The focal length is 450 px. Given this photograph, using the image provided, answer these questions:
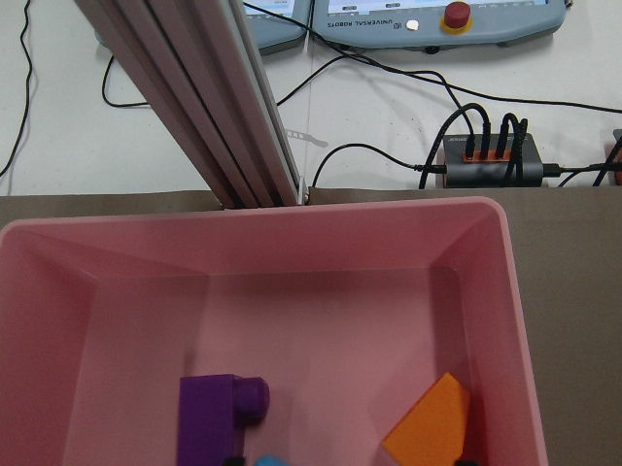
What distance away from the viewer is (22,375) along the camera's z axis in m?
0.304

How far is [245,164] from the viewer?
0.301m

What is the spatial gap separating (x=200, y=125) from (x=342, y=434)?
227 mm

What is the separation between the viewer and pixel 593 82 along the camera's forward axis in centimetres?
51.7

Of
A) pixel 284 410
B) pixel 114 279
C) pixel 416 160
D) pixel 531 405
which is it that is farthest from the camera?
pixel 416 160

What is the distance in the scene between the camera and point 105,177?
1.847ft

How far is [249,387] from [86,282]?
17.0cm

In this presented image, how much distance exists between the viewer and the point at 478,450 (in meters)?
0.291

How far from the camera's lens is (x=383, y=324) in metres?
0.338

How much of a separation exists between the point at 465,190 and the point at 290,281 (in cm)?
16.3

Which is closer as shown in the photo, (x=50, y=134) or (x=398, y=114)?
(x=398, y=114)

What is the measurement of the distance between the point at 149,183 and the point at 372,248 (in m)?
0.342

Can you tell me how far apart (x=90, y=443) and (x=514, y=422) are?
29.5cm

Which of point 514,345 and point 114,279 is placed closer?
point 514,345

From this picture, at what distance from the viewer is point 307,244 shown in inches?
12.47

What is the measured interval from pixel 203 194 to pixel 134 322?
124mm

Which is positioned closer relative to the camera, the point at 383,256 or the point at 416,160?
the point at 383,256

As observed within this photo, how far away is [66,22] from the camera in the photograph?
68.4cm

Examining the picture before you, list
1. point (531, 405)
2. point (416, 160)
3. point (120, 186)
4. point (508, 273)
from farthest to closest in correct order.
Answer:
1. point (120, 186)
2. point (416, 160)
3. point (508, 273)
4. point (531, 405)

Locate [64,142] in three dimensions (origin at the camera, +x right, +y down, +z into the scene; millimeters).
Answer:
(-328, -119, 595)

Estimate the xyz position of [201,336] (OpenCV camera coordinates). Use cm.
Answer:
(-8.7, 8.3, 35.4)

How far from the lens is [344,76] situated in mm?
570

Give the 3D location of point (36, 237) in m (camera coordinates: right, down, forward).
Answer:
(-0.192, 0.004, 0.312)
